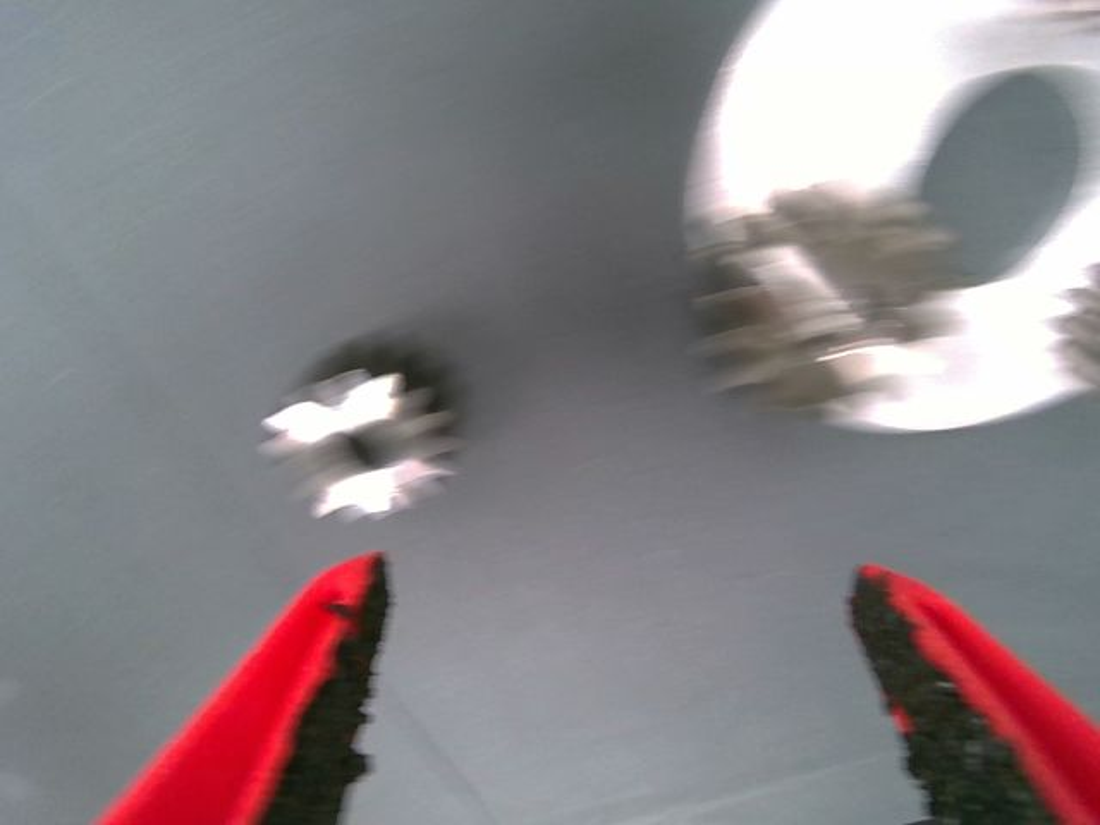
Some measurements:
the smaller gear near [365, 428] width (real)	4.7 cm.
